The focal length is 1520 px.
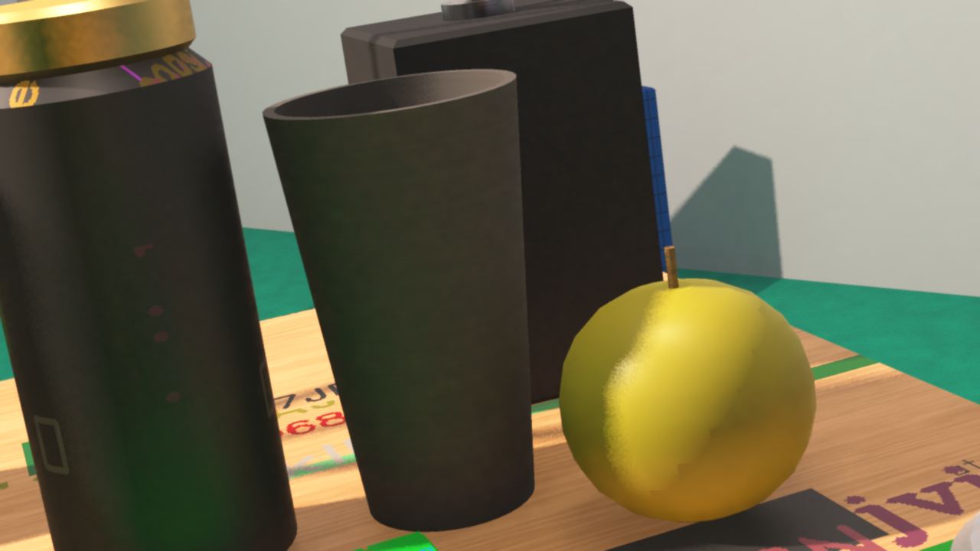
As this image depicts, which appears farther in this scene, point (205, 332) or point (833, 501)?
point (833, 501)

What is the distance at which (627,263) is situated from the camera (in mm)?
475

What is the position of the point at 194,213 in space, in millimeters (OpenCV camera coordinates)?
(-68, -14, 349)

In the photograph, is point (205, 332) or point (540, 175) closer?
point (205, 332)

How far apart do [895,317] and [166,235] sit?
100.86 inches

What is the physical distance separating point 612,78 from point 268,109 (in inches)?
4.67

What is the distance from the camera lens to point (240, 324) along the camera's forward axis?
36.4 cm

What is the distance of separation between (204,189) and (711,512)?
14.2 cm

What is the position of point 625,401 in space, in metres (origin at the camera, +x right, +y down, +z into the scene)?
(0.032, 0.029, 0.353)

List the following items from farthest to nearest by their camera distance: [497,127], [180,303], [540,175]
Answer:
1. [540,175]
2. [497,127]
3. [180,303]

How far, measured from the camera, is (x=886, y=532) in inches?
14.12

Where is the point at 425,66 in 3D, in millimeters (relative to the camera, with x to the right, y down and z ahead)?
(-19, -61, 442)

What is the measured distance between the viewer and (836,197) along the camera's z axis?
9.745ft

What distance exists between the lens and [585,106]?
0.460 m

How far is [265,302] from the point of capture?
11.466 feet

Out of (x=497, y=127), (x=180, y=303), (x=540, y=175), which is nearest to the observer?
(x=180, y=303)

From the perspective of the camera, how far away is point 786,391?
0.356 m

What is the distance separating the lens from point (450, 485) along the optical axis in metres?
0.389

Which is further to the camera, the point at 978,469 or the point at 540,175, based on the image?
the point at 540,175

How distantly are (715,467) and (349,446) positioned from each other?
147 millimetres

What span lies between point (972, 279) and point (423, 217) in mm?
2618

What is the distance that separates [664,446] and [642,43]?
2.898 meters

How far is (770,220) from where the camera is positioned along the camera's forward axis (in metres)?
3.092
